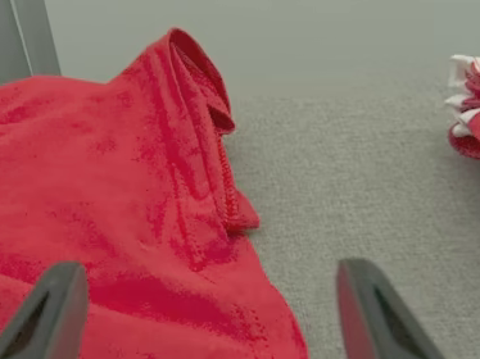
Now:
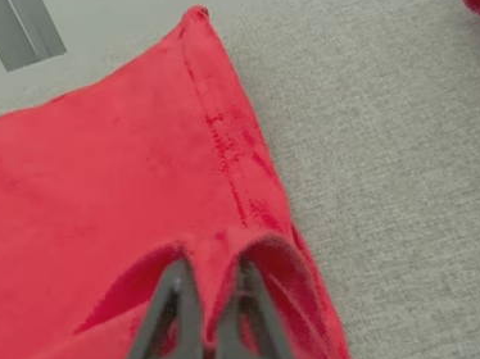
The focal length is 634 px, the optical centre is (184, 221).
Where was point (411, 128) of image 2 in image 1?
[388, 244]
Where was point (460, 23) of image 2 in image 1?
[442, 157]
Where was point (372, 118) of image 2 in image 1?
[355, 227]
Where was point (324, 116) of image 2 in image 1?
[312, 215]
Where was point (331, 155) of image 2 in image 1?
[315, 254]
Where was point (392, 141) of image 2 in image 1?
[370, 252]
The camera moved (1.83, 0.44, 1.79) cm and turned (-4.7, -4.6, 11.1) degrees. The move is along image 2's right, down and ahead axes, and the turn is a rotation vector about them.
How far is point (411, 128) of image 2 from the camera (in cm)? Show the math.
Match in image 1: (388, 244)
Lens distortion: small
Without the rotation = (388, 244) rotated by (4.7, 4.6, -11.1) degrees = (442, 146)
Parallax in x = 442 - 411 = 31 px
Pixels from centre = 442 - 184 = 258 px
Depth = (focal length * move right - pixels from centre * move ahead) / parallax = (634 * 1.83 - 258 * 1.79) / 31 = (1160.22 - 461.82) / 31 = 698.4 / 31 = 22.5 cm
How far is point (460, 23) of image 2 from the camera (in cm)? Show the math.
Match in image 1: (442, 157)
Lens distortion: small
Without the rotation = (442, 157) rotated by (4.7, 4.6, -11.1) degrees = (484, 44)
Parallax in x = 484 - 460 = 24 px
Pixels from centre = 484 - 184 = 300 px
Depth = (focal length * move right - pixels from centre * move ahead) / parallax = (634 * 1.83 - 300 * 1.79) / 24 = (1160.22 - 537) / 24 = 623.22 / 24 = 26.0 cm
